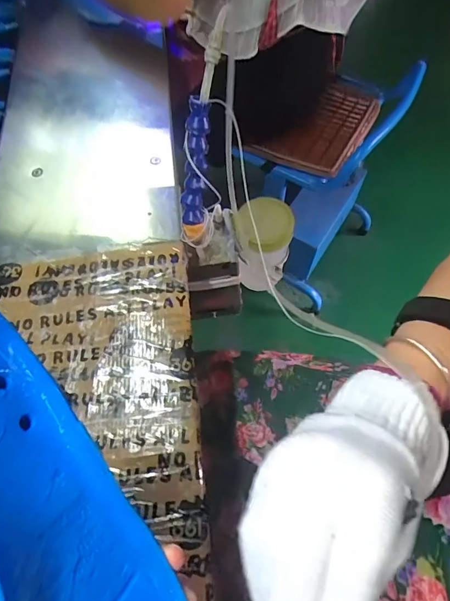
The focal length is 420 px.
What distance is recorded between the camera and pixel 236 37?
0.71 meters

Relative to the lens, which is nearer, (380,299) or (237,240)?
(237,240)

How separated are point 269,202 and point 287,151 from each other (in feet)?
1.71

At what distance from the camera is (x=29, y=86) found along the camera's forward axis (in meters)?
0.63

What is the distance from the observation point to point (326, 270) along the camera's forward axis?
1566 mm

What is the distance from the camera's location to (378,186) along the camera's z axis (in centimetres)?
132.0

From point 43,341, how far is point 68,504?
9.95 inches

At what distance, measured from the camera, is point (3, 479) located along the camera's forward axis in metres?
0.20

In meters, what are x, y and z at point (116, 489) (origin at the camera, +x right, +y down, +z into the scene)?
(-0.059, 0.103, 0.229)

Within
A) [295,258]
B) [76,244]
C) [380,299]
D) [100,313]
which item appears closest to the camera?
[100,313]

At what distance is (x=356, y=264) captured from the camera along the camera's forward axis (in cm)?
155.8

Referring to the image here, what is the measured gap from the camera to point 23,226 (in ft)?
1.65

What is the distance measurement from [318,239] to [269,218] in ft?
1.89

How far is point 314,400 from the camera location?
1.542 feet

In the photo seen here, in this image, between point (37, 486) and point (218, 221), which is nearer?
point (37, 486)

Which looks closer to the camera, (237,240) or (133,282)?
(133,282)

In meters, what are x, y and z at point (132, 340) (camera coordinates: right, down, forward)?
(-0.095, 0.041, 0.432)

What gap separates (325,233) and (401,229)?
0.63 metres

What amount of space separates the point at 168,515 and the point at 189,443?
0.06 m

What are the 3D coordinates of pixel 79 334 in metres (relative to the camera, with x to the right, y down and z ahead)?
(-0.151, 0.035, 0.437)

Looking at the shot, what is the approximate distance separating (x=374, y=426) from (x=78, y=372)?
0.961 feet

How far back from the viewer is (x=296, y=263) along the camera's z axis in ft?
3.85

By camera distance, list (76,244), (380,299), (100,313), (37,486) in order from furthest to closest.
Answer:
1. (380,299)
2. (76,244)
3. (100,313)
4. (37,486)
